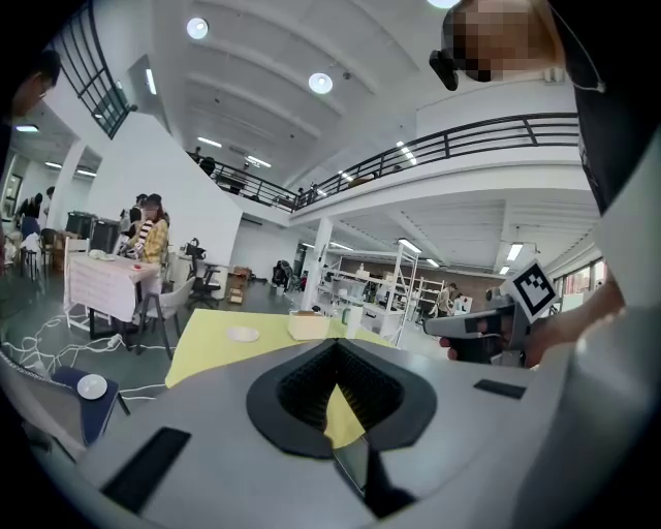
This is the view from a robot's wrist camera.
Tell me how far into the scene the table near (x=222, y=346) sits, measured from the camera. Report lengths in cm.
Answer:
53.3
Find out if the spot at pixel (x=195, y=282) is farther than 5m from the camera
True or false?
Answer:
False.
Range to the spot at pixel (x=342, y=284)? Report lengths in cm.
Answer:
282.5
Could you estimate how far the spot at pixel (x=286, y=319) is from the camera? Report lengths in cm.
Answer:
104.6
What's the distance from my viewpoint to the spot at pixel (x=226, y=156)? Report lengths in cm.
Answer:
612.3
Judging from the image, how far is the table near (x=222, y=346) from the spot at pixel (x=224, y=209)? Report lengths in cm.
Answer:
361.9
